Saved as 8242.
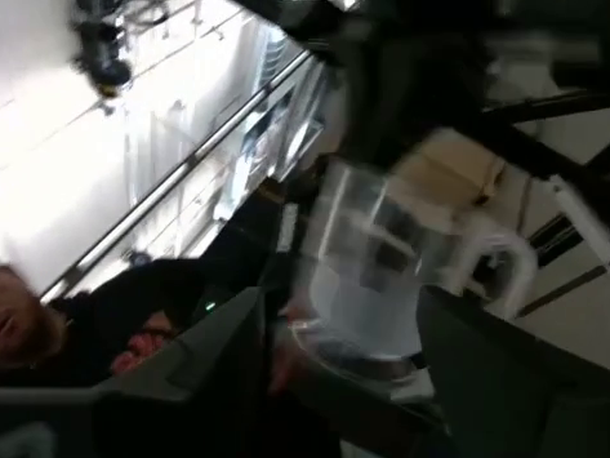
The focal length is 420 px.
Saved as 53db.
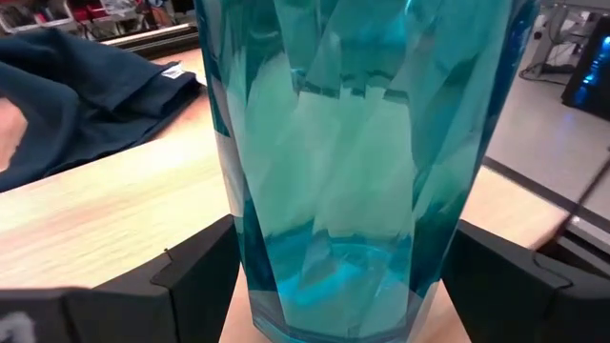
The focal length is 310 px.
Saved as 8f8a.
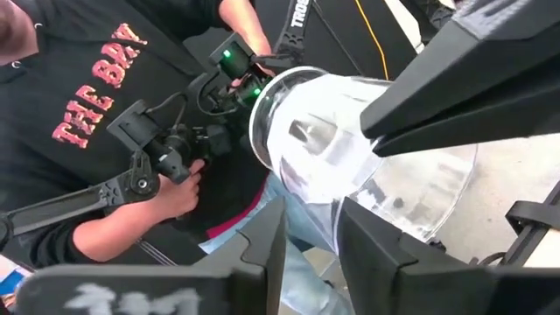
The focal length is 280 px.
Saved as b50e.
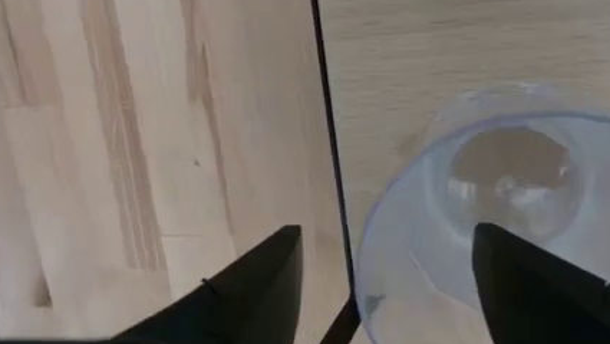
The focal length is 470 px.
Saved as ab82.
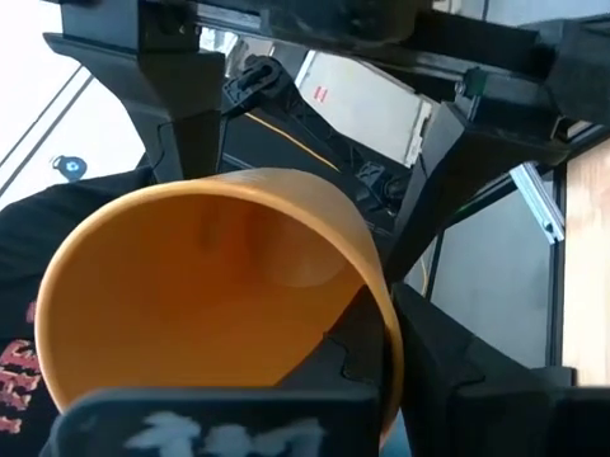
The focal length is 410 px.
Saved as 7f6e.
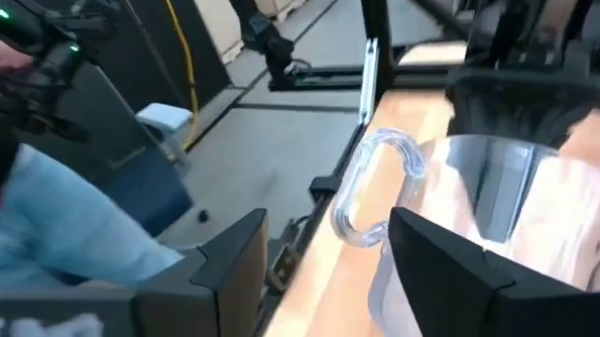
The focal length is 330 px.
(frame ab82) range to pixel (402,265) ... 0.14 m
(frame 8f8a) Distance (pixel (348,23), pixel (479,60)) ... 1.60 m
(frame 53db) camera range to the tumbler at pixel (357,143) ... 0.07 m
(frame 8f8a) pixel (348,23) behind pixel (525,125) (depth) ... 1.40 m
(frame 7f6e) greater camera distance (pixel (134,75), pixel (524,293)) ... pixel (134,75)
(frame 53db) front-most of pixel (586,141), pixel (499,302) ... pixel (499,302)
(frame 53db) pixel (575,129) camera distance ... 1.40 m
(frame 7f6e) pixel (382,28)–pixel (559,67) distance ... 0.47 m
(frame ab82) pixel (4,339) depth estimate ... 0.69 m
